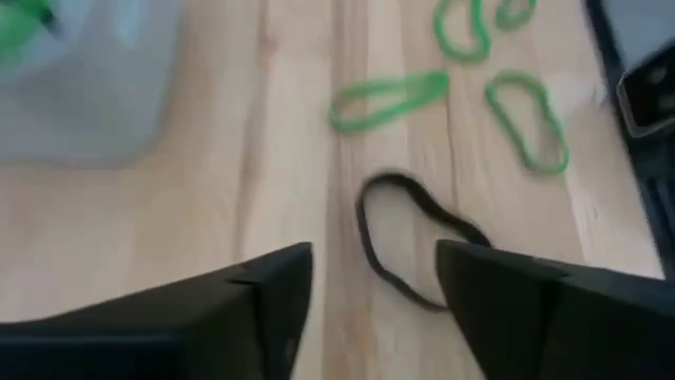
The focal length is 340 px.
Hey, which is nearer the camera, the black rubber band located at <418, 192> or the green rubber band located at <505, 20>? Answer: the black rubber band
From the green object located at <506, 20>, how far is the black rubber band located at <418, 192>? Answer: 15.1 centimetres
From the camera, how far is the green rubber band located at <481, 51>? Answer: 22.6 centimetres
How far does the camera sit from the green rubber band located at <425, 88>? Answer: 21.2 centimetres
